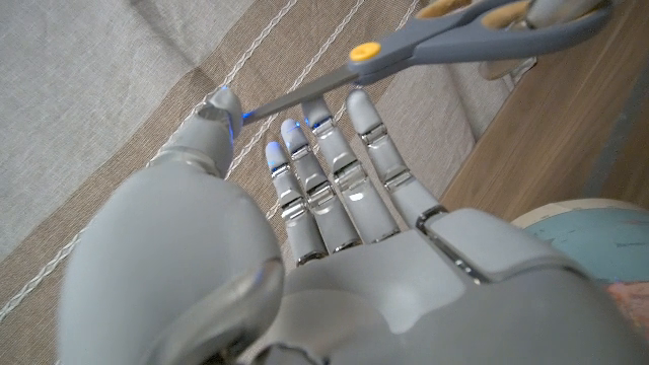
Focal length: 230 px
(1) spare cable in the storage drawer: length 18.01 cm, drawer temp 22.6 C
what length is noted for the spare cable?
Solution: 18.01 cm
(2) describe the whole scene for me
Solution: A silver-grey robot hand with jointed fingers is in the foreground, open over a grey and brown striped cloth. A pair of scissors with grey and orange-yellow handles reaches in from the upper right, with the blades near the thumb and fingertips. A wood-look surface and part of a rounded teal object are visible on the right.
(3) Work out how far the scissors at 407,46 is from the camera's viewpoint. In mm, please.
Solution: 115 mm
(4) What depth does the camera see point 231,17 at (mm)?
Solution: 452 mm
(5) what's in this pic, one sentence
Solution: A metallic robot hand with its fingers extended near a pair of grey scissors, above a striped cloth.
